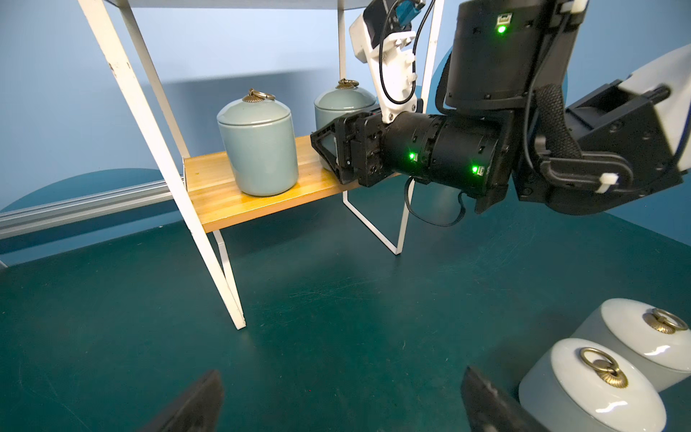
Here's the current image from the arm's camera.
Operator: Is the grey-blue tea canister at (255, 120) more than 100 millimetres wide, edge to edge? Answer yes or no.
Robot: No
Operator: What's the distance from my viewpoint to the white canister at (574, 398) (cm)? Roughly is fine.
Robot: 19
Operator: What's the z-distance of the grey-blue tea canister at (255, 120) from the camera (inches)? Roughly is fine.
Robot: 9
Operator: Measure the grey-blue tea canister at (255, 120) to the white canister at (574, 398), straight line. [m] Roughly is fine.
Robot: 0.35
